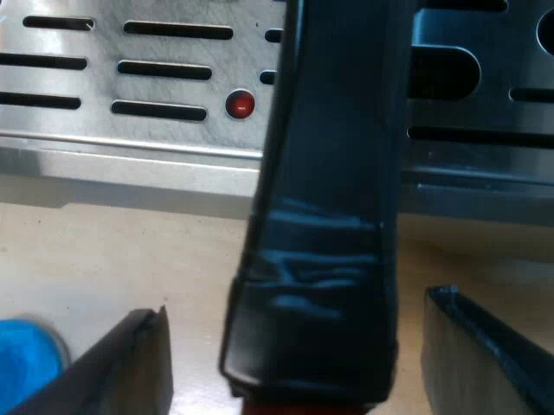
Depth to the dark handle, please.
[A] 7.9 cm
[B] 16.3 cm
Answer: A
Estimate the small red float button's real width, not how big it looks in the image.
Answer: 1.1 cm
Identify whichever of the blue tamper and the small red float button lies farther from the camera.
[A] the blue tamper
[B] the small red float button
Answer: A
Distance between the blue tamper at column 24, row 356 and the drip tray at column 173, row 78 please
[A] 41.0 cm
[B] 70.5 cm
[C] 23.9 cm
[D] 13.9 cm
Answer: D
